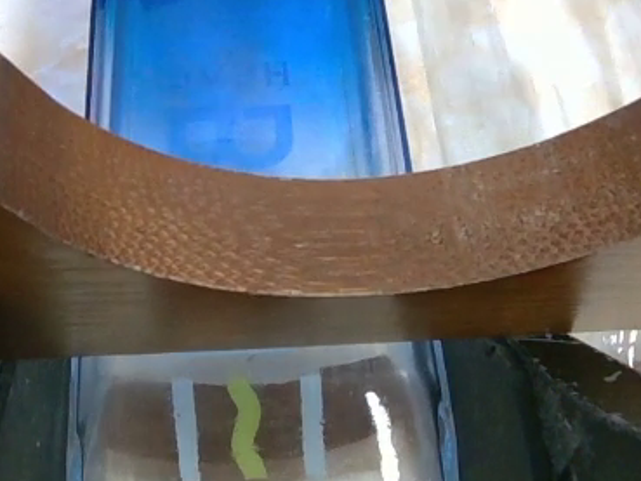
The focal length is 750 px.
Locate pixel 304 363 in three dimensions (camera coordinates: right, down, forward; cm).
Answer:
(-0.3, 1.9, 12.0)

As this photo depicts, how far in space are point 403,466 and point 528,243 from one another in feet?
0.176

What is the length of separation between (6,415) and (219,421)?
0.035 m

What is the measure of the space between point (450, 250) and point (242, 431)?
52 mm

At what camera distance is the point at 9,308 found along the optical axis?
72mm

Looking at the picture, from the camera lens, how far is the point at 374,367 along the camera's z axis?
0.123 metres

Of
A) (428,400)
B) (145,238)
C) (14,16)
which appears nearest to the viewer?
(145,238)

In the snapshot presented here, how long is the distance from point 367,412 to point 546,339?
3.3 cm

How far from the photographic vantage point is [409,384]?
0.123m

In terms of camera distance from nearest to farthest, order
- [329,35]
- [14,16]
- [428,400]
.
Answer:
[428,400], [329,35], [14,16]

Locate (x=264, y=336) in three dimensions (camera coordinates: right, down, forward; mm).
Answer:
(-6, 10, 84)

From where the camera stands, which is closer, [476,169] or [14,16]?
[476,169]

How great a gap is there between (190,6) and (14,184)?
0.095 m

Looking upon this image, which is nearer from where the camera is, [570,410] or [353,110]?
[570,410]

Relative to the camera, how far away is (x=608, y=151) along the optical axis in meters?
0.079

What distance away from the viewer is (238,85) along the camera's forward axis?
138 mm

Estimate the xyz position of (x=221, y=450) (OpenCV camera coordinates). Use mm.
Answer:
(-15, 32, 116)

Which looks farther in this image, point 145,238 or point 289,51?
point 289,51

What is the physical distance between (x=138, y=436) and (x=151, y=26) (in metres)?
0.076

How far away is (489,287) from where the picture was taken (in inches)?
3.17

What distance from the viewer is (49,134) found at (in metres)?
0.064

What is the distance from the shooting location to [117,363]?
0.115 meters

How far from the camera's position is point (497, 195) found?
0.082m
